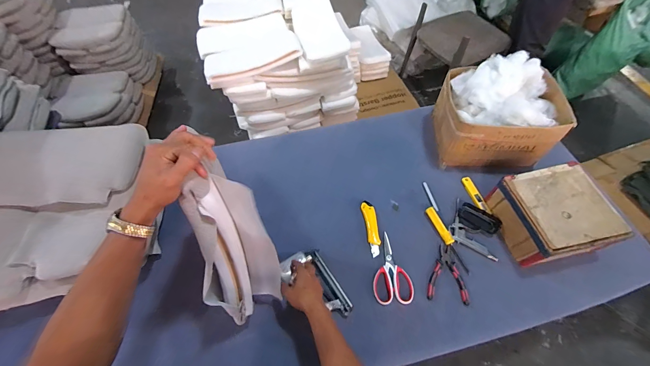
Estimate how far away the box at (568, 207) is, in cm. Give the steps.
Edge pixels: (500, 232), (614, 206)
Actual size across the line of sight ≈ 31.0 cm
Size in the image = √((614 - 500)² + (232 - 206)²) = 117 px
Focal length ≈ 280 px
Depth = focal length × actual size / size in the image = 280 × 31.0 / 117 = 74.2 cm
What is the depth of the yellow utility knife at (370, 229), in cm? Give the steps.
Edge pixels: (365, 201), (377, 256)
Actual size across the line of sight ≈ 16.5 cm
Size in the image = √((377 - 365)² + (256 - 201)²) = 56 px
Depth = focal length × actual size / size in the image = 280 × 16.5 / 56 = 82.5 cm
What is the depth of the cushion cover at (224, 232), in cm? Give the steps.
Edge pixels: (203, 160), (244, 323)
Actual size across the line of sight ≈ 31.7 cm
Size in the image = √((244 - 203)² + (323 - 160)²) = 168 px
Depth = focal length × actual size / size in the image = 280 × 31.7 / 168 = 52.8 cm
